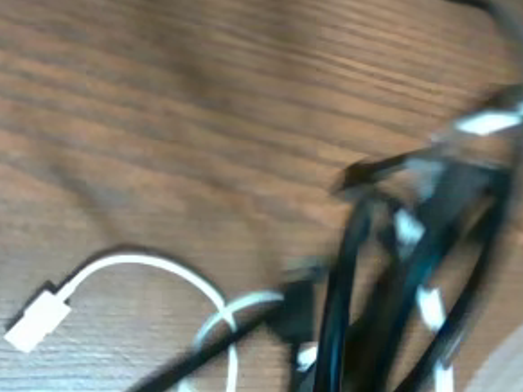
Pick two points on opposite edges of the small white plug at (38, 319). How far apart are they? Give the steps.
True size: about 2.8 cm
Endpoints: (14, 348), (58, 298)
Apparent size = sqrt((58 - 14)^2 + (348 - 298)^2) = 67 px
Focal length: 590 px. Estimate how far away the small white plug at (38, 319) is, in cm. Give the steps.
Distance = focal length * true size / apparent size = 590 * 2.8 / 67 = 24.7 cm
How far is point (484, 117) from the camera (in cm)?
36.4
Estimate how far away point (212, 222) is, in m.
0.29
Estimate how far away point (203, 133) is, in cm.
28.9
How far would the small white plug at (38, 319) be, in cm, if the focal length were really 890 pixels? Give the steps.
Distance = focal length * true size / apparent size = 890 * 2.8 / 67 = 37.2 cm
